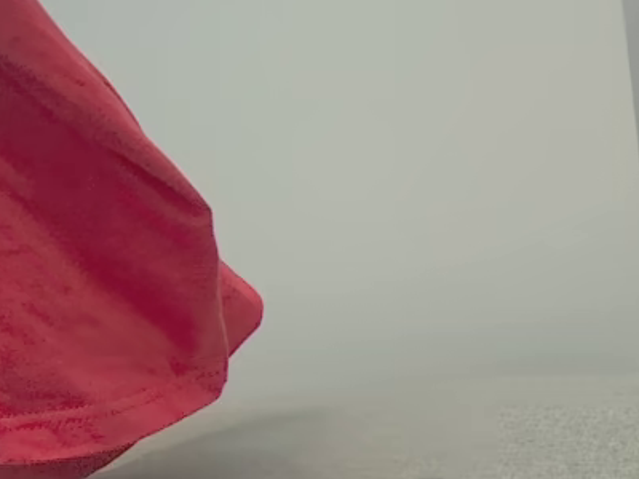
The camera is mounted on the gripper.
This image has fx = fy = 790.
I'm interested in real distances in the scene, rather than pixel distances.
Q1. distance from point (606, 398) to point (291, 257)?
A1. 49.0 cm

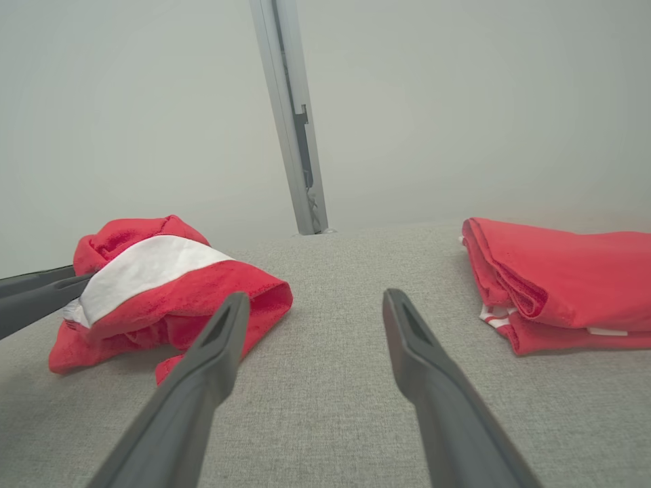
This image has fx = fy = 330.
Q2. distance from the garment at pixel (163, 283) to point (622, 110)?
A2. 78.9 cm

